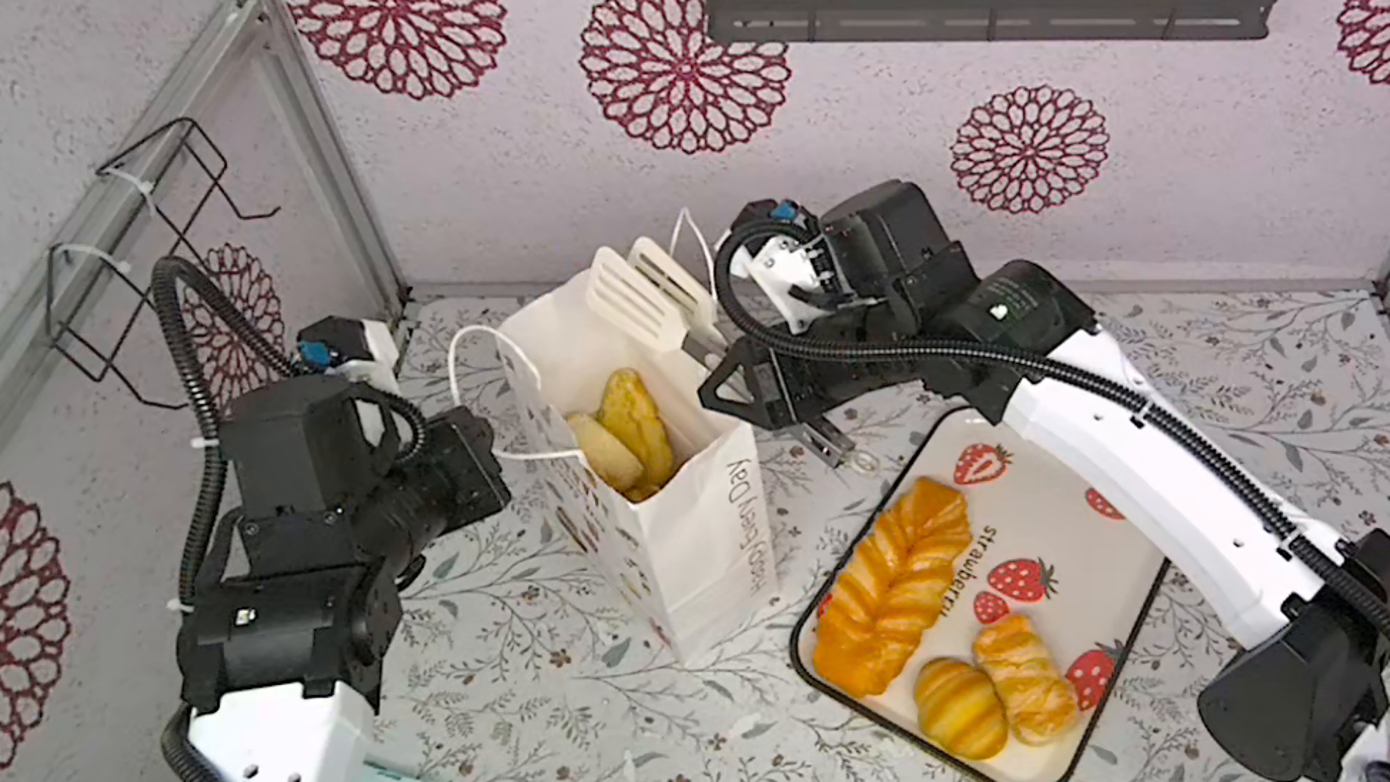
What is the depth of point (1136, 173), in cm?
117.7
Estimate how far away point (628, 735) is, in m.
0.908
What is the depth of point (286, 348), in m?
1.068
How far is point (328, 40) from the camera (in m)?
1.033
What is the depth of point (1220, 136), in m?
1.129
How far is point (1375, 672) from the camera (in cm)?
57.5
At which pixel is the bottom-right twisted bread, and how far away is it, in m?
(1039, 702), 0.881 m
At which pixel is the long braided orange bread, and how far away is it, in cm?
(884, 602), 95.5 cm
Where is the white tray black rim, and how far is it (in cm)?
(965, 602), 98.8 cm
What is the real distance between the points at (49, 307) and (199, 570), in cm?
32.1
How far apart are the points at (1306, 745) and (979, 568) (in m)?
0.488
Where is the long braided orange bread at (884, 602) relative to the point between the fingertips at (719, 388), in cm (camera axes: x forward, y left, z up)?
17.8, -12.6, -19.2
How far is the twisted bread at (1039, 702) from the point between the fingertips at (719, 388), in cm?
37.7
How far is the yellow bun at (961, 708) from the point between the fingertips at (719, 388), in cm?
33.7
